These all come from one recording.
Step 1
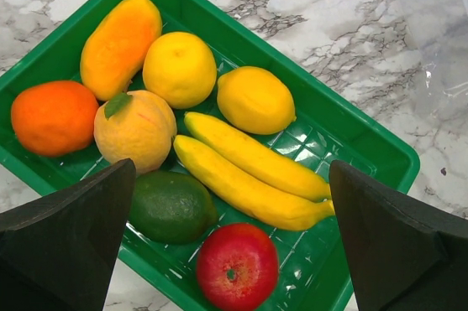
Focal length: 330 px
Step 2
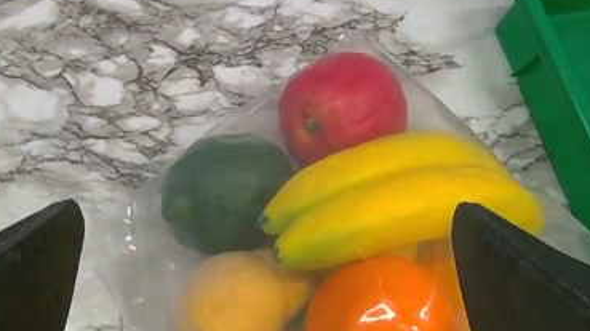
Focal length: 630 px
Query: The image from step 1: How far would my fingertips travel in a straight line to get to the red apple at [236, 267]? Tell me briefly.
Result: My estimate: 6.1 inches.
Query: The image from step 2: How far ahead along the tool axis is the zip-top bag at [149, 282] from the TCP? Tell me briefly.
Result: 3.6 inches.
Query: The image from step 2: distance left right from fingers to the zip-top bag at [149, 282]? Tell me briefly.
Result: Something like 3.1 inches to the left.
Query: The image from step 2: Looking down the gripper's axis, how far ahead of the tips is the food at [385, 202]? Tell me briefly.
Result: Around 3.1 inches to go.
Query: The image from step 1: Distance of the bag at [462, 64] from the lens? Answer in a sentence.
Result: The bag at [462, 64] sits about 17.6 inches away.
